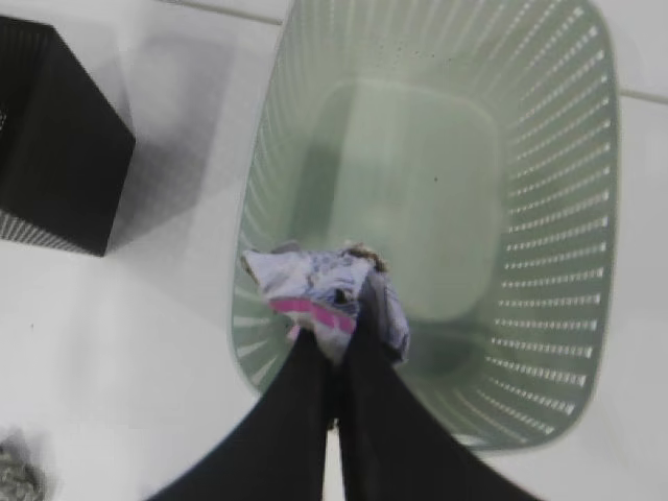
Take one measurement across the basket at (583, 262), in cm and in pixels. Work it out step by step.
Actual size ≈ 15.7 cm
Edges: (240, 217), (616, 229)
Size in pixels = √((616 - 240)² + (229 - 217)²) = 376 px
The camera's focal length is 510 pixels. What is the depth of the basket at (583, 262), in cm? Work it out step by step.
Distance from the camera = focal length · actual size / size in pixels = 510 · 15.7 / 376 = 21.3 cm
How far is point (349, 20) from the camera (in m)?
0.275
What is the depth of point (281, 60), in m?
0.224
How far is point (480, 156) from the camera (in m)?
0.313
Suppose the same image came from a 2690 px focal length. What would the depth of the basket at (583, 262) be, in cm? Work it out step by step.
Distance from the camera = focal length · actual size / size in pixels = 2690 · 15.7 / 376 = 112.3 cm
